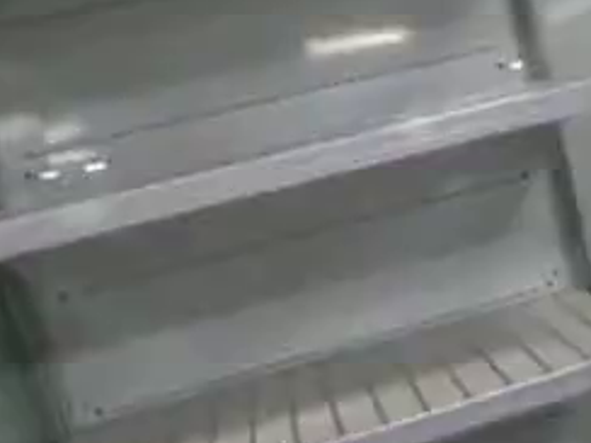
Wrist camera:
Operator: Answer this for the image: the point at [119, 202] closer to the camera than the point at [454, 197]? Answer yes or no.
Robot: Yes
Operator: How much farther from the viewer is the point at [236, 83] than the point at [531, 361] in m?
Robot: 0.25 m
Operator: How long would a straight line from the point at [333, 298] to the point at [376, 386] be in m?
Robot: 0.23 m
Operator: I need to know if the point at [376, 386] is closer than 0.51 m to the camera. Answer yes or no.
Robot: No
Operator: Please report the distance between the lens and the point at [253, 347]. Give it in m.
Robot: 1.36 m
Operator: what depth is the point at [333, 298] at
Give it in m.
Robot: 1.37 m
